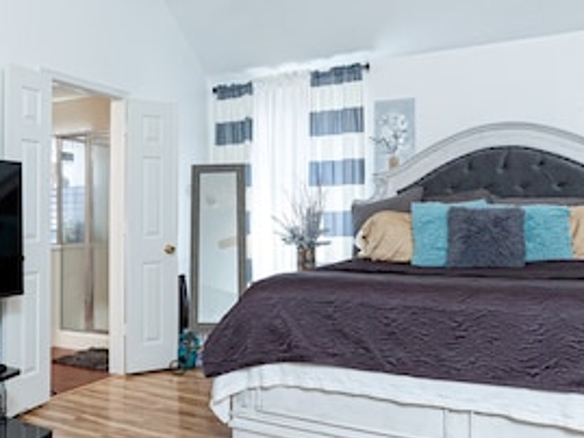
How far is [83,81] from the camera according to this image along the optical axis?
13.5ft

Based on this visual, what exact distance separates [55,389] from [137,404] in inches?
27.0

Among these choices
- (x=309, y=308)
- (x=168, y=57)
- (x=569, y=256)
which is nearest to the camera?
(x=309, y=308)

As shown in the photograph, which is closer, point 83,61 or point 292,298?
point 292,298

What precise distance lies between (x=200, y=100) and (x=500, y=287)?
351 cm

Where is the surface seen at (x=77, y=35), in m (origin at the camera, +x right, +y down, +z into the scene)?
(-1.46, -1.24, 4.10)

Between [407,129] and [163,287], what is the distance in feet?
7.31

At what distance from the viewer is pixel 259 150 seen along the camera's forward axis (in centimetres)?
563

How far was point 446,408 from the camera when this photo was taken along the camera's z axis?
2.83m

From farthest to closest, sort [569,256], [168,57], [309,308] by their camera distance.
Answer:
[168,57] > [569,256] > [309,308]

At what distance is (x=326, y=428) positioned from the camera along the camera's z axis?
119 inches

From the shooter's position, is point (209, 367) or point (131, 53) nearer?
point (209, 367)

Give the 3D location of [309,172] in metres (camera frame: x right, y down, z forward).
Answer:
(0.10, -0.39, 5.48)

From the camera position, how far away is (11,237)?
3.19m

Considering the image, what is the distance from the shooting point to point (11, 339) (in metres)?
3.51

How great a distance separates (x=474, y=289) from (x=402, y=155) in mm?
2334

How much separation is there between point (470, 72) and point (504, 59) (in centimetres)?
23

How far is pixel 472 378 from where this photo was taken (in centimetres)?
276

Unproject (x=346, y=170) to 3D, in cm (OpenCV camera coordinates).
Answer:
(39, -39, 533)

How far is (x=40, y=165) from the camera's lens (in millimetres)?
3692

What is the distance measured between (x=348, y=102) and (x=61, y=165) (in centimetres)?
260

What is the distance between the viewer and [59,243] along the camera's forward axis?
553cm
